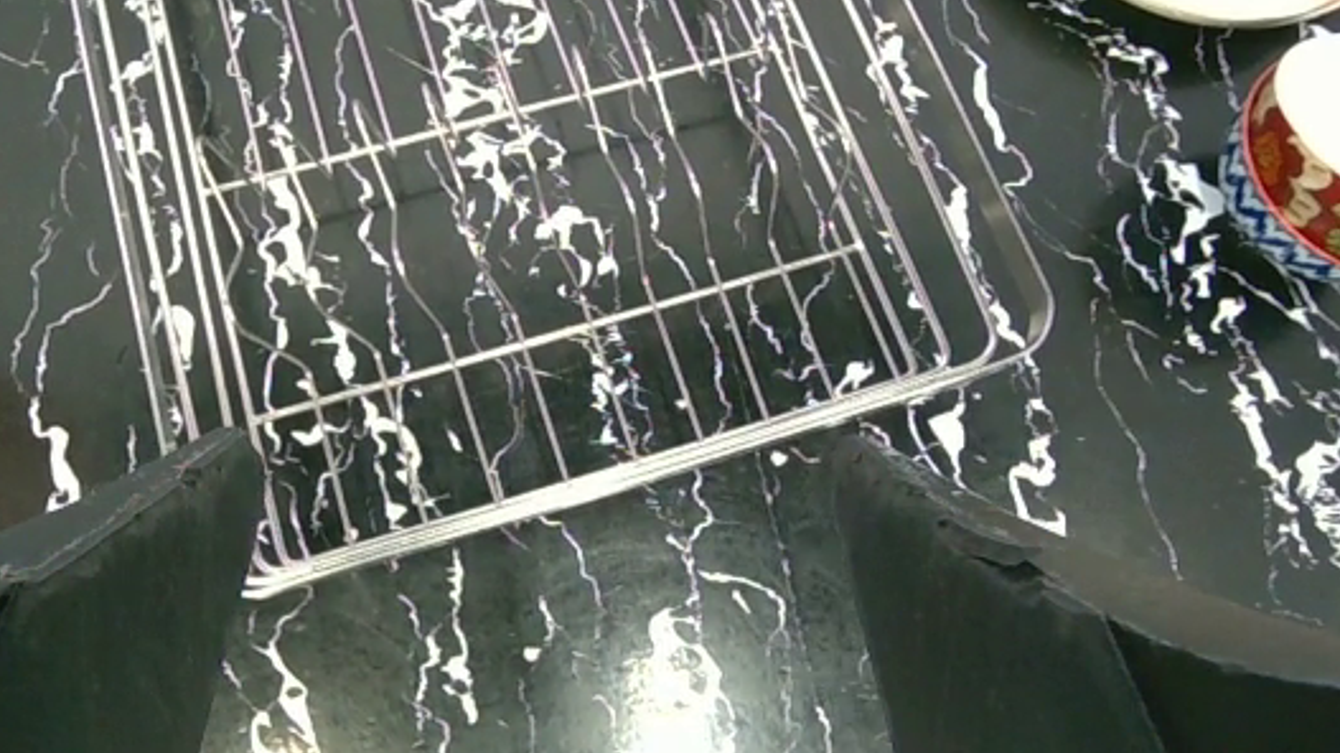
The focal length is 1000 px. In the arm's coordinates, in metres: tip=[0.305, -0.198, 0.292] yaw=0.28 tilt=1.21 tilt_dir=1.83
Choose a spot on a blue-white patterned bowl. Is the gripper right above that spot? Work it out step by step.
Blue-white patterned bowl: pixel (1254, 212)
Where the gripper would land: (514, 611)
Offset right in the picture ≈ 0.330 m
Offset up in the picture ≈ 0.173 m
Picture right, in the arm's axes = (cos(yaw), sin(yaw)) = (cos(0.28), sin(0.28)) = (0.961, 0.276)
Picture up, in the arm's axes = (-sin(yaw), cos(yaw)) = (-0.276, 0.961)
Move = offset right × picture right + offset up × picture up = 0.330 × (0.961, 0.276) + 0.173 × (-0.276, 0.961) = (0.269, 0.257) m
Goal = tip + move = (0.305, -0.198) + (0.269, 0.257) = (0.574, 0.059) m
Length of the move = √(0.269² + 0.257²) = 0.372 m
Lined up (within 0.02 m)? 0.372 ≥ 0.02, so no
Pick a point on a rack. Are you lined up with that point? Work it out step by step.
Rack: pixel (547, 166)
Where the gripper would land: (514, 611)
Offset right in the picture ≈ 0.012 m
Offset up in the picture ≈ 0.207 m
Picture right, in the arm's axes = (cos(yaw), sin(yaw)) = (cos(0.28), sin(0.28)) = (0.961, 0.276)
Picture up, in the arm's axes = (-sin(yaw), cos(yaw)) = (-0.276, 0.961)
Move = offset right × picture right + offset up × picture up = 0.012 × (0.961, 0.276) + 0.207 × (-0.276, 0.961) = (-0.046, 0.202) m
Goal = tip + move = (0.305, -0.198) + (-0.046, 0.202) = (0.259, 0.004) m
Length of the move = √((-0.046)² + 0.202²) = 0.207 m
Lined up (within 0.02 m)? 0.207 ≥ 0.02, so no
